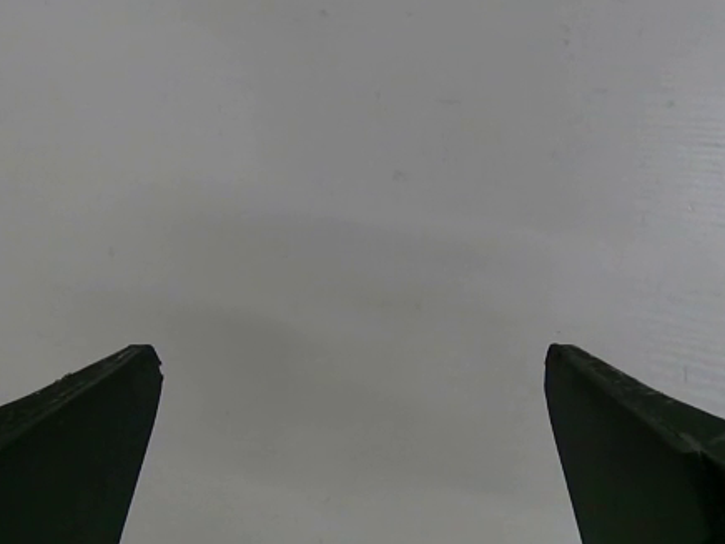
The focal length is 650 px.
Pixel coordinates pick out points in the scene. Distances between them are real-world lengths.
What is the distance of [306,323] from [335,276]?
0.083 ft

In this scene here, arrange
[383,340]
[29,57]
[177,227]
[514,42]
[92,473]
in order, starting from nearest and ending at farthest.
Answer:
1. [92,473]
2. [514,42]
3. [383,340]
4. [177,227]
5. [29,57]

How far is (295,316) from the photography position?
0.964 feet

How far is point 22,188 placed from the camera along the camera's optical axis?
349mm

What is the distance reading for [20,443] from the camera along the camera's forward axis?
94 mm

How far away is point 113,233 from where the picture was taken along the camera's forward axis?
1.078 feet

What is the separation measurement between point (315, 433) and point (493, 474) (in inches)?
3.20

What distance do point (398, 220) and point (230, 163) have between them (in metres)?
0.086

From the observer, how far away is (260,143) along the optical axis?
0.295 m

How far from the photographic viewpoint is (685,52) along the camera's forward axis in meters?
0.231

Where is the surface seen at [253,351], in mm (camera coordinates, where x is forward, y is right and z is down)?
(303, -51, 37)

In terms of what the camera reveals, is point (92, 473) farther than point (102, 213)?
No

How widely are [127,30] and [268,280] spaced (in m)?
0.142

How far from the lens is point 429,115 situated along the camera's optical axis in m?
0.267

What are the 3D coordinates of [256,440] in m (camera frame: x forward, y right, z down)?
(0.305, -0.050, 0.079)

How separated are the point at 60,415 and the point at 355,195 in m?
0.189

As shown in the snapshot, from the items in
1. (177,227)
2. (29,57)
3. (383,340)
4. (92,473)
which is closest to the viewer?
(92,473)

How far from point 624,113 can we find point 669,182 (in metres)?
0.030

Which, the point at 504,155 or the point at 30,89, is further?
the point at 30,89

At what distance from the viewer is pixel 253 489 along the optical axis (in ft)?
1.009

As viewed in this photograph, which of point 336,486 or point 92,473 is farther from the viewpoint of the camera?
point 336,486

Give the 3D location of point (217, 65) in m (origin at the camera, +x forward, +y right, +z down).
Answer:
(0.302, -0.067, -0.095)

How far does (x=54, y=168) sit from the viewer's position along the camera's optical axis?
34.1 cm
